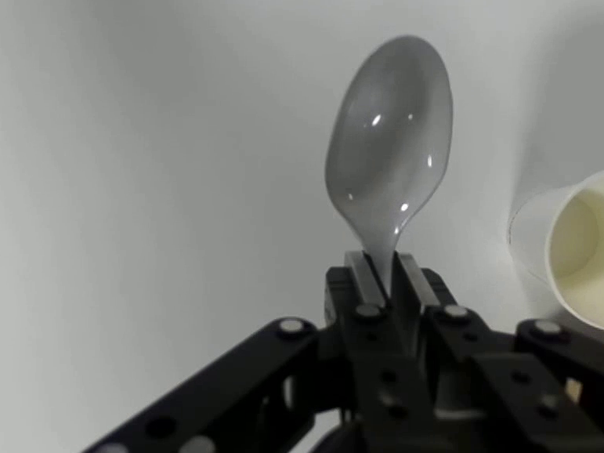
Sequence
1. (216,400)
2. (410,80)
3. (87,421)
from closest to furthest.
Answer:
(216,400) < (410,80) < (87,421)

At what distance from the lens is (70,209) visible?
35.4 cm

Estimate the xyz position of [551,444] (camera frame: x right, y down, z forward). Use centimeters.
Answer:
(3.6, 3.2, 8.0)

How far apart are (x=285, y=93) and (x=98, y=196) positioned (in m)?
0.14

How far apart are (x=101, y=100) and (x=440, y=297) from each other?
0.28 meters

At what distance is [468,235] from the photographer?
0.35 meters

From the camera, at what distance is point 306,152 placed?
34.6cm

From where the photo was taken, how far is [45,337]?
0.36 meters

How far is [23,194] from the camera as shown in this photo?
354 millimetres

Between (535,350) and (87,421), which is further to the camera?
(87,421)

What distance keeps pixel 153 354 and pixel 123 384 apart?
31 mm

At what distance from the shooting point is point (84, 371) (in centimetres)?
36.3

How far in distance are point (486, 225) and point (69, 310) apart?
0.926 ft

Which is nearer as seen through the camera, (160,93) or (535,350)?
(535,350)

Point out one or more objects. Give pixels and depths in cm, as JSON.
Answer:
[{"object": "glossy spoon", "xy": [388, 134], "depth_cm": 16.9}]

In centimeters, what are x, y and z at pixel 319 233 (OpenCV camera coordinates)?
(1.1, 0.4, 35.0)

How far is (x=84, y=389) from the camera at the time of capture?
0.36m

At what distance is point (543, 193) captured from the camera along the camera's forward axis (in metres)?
0.33
